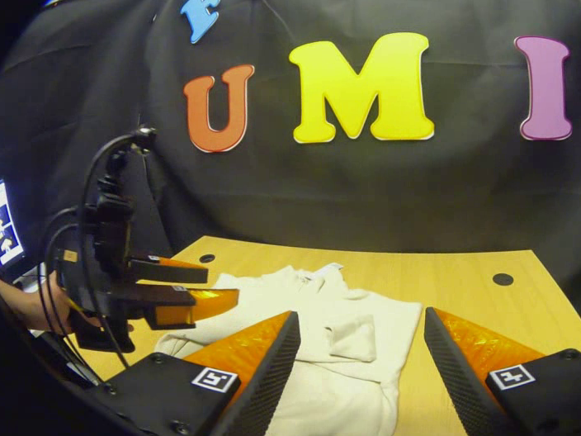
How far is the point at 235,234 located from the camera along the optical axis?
0.95 metres

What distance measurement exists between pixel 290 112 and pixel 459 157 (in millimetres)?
461

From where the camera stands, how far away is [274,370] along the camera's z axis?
0.10m

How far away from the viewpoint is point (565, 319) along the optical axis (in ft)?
0.86

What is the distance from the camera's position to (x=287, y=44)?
0.60 m

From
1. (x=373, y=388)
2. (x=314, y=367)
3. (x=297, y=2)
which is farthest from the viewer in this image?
(x=297, y=2)

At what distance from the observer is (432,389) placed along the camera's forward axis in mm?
274

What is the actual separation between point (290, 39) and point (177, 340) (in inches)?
34.24

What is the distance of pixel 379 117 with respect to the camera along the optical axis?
1.850 feet

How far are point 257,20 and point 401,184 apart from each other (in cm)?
72.2

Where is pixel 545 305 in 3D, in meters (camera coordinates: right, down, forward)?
(0.500, 0.233, 0.328)

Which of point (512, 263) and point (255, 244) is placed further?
point (255, 244)

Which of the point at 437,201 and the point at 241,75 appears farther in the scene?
the point at 241,75

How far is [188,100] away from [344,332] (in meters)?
0.92

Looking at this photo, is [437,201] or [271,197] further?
[271,197]

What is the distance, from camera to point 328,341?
38.9 centimetres

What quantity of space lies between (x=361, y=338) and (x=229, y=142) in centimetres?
71.6

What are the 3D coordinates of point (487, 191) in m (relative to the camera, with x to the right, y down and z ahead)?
(0.478, -0.068, 0.516)

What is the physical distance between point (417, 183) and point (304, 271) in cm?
38.8

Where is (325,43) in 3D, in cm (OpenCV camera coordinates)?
(5.7, -50.3, 54.0)

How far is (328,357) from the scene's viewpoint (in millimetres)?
381

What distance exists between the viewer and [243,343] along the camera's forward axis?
4.71 inches

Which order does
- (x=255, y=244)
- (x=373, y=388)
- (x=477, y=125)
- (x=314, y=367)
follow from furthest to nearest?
(x=255, y=244)
(x=477, y=125)
(x=314, y=367)
(x=373, y=388)
